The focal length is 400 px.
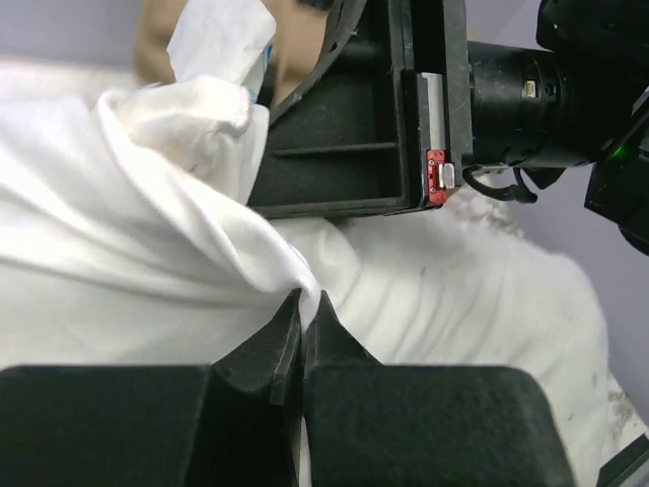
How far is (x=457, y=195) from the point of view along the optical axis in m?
0.73

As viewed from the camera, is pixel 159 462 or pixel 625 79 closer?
pixel 159 462

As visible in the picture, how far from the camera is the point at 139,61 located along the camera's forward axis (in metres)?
0.34

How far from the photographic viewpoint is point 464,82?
148 millimetres

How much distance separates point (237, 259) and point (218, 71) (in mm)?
74

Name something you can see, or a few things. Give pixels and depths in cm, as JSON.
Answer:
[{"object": "pillow", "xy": [132, 264], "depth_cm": 15.6}]

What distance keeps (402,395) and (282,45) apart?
393mm

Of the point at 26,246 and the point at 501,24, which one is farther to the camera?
the point at 501,24

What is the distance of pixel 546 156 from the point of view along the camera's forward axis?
0.19m

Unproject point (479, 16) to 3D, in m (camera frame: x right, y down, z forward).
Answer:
(0.278, -0.426, 0.723)

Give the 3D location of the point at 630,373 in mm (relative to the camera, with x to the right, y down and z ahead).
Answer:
(495, 205, 642)

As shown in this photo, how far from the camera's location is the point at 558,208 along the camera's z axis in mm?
707

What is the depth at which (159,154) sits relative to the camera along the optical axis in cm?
14.1

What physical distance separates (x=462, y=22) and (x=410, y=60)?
23 millimetres

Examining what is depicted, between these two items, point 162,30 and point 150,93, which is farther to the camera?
point 162,30

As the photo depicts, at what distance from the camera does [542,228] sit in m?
0.73

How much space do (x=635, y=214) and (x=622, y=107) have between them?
5.2 cm

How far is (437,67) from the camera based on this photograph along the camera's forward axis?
0.489ft
